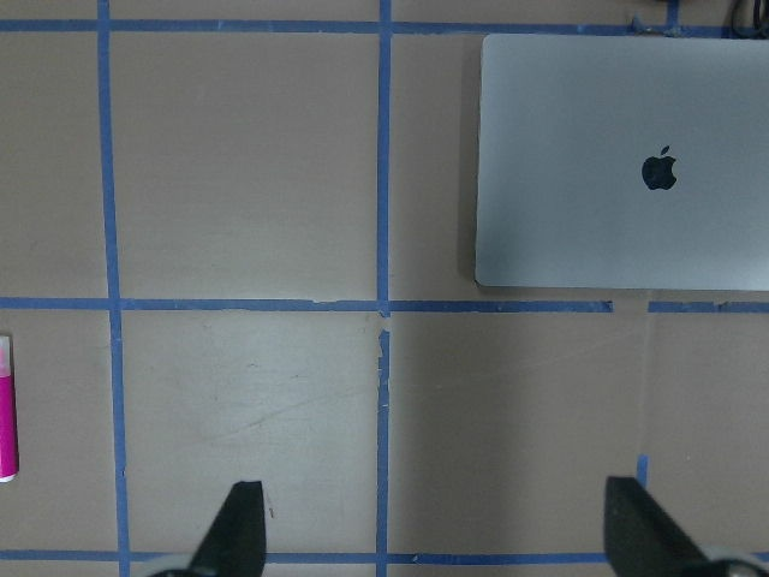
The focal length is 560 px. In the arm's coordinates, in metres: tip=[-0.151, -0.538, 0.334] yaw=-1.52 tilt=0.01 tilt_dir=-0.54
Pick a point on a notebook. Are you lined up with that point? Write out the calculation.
Notebook: pixel (626, 167)
Going straight down, the gripper lands at: (400, 317)
Gap right in the picture ≈ 0.194 m
Gap up in the picture ≈ 0.129 m
Picture right, in the arm's axes = (cos(yaw), sin(yaw)) = (cos(-1.52), sin(-1.52)) = (0.051, -0.999)
Picture up, in the arm's axes = (-sin(yaw), cos(yaw)) = (0.999, 0.051)
Move = gap right · picture right + gap up · picture up = 0.194 · (0.051, -0.999) + 0.129 · (0.999, 0.051) = (0.139, -0.187) m
Goal = tip + move = (-0.151, -0.538) + (0.139, -0.187) = (-0.012, -0.725) m
Distance to move = √(0.139² + (-0.187)²) = 0.233 m
Lined up (within 0.02 m)? 0.233 ≥ 0.02, so no
